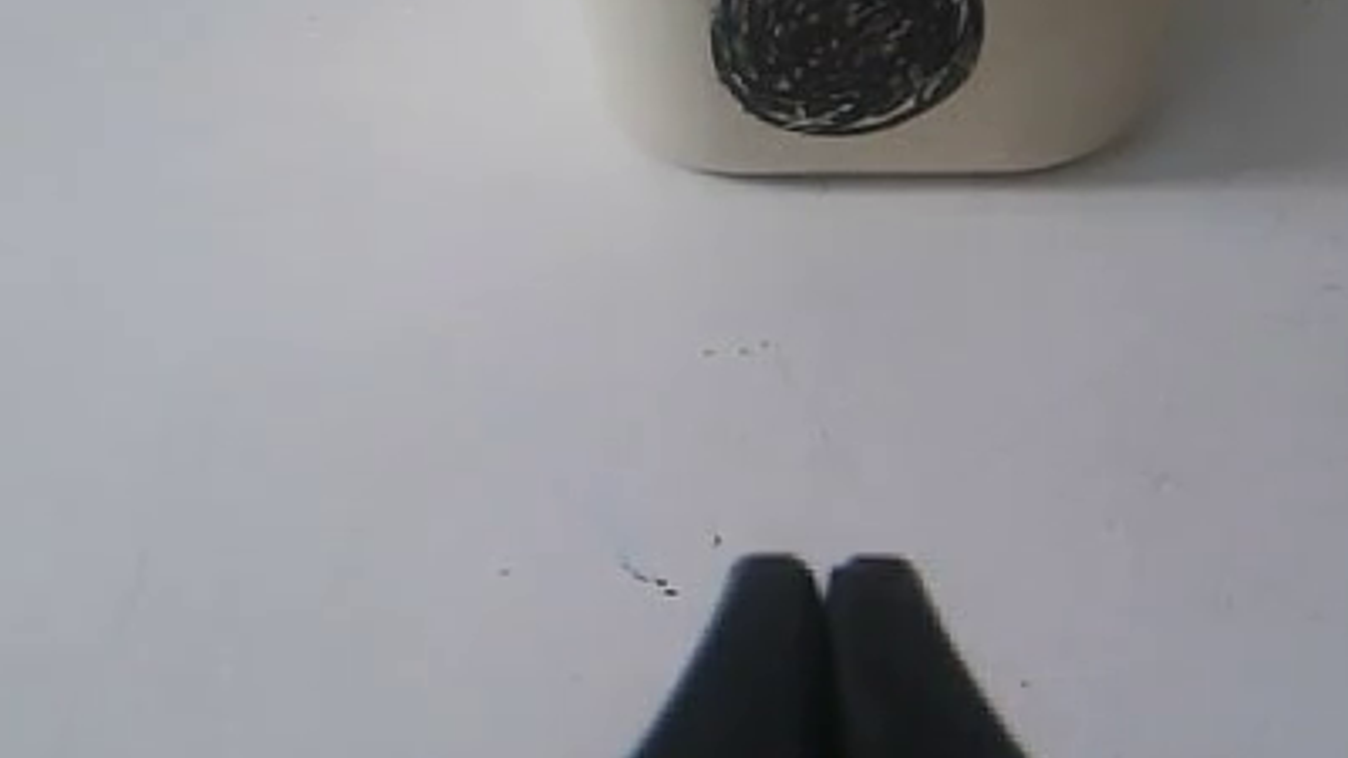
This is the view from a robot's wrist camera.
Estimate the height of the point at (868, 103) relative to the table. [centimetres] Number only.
3
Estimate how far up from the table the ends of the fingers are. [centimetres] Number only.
15
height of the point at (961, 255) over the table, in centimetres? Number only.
0
